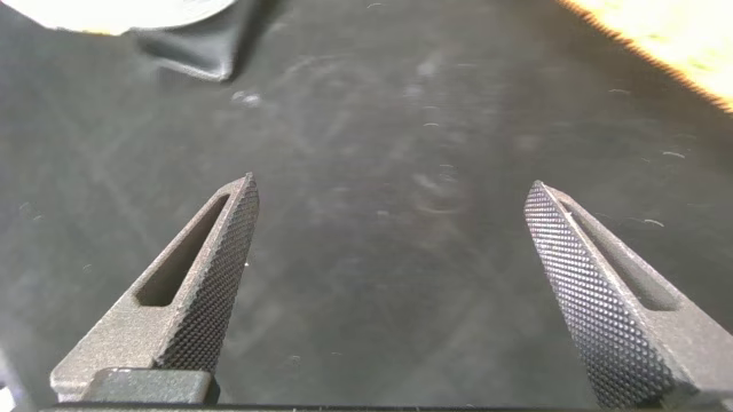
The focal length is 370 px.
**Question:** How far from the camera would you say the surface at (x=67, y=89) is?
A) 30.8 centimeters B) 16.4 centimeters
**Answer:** A)

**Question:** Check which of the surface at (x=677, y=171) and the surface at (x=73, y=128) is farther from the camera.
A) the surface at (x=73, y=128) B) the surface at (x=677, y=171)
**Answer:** A)

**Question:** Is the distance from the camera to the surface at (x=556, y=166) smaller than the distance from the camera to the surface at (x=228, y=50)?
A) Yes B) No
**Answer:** A)

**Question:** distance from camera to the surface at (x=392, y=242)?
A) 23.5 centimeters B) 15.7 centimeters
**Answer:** A)

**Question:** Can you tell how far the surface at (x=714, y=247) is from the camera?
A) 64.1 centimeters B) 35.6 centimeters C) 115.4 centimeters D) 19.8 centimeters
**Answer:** D)

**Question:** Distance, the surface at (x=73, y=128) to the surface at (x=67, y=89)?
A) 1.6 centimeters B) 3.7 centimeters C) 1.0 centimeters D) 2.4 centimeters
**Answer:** B)

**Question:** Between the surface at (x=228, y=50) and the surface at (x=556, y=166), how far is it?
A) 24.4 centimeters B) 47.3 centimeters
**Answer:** A)

